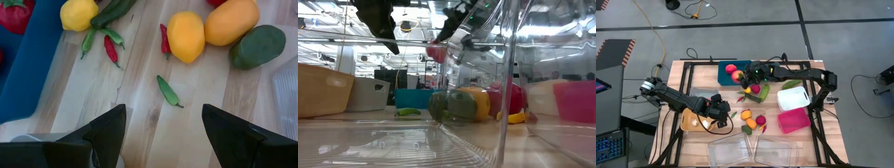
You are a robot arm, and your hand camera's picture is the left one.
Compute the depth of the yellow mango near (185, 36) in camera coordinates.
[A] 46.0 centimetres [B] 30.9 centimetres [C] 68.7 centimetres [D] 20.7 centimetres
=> [D] 20.7 centimetres
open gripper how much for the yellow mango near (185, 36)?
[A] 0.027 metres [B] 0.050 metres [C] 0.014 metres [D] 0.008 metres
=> [B] 0.050 metres
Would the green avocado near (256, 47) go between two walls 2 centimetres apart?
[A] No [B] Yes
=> [A] No
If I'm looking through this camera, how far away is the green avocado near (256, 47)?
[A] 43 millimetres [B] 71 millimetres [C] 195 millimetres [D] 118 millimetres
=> [C] 195 millimetres
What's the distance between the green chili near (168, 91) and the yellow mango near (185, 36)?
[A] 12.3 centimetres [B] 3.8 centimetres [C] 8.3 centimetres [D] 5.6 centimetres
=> [C] 8.3 centimetres
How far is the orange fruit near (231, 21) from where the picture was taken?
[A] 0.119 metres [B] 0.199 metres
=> [B] 0.199 metres
